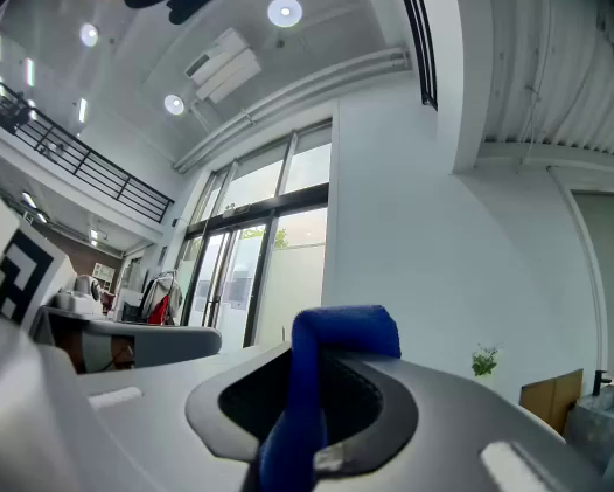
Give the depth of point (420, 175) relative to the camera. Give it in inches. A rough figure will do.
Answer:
around 52 inches
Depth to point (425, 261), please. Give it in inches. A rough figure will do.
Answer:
around 42 inches
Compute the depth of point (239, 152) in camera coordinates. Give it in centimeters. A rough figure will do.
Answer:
around 370 centimeters
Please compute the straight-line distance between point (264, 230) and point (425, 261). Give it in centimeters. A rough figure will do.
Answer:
around 186 centimeters
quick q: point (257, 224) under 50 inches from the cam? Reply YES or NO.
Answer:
NO
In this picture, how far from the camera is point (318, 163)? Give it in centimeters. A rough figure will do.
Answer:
around 255 centimeters
